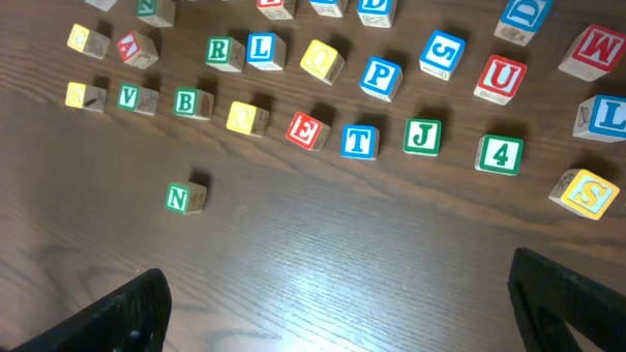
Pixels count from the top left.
Suppose the camera were aimed squarely at the small wooden cube at pixel [585, 193]. Which way, right or left, should it pan to center the yellow block at pixel [321, 55]? Answer in JSON.
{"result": "left"}
To crop the small wooden cube at pixel [585, 193] out of this picture while leaving the yellow block at pixel [321, 55] in, which edge, right or left, should the crop come from? Answer in JSON.
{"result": "right"}
From the camera's view, which way should the gripper move to reach the yellow cube at pixel [246, 117]: right or left? Answer in JSON.
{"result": "left"}
If the items were listed from top to bottom as they appear in the image, would the yellow block at pixel [321, 55] come after the small wooden cube at pixel [585, 193]? Answer in JSON.
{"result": "no"}
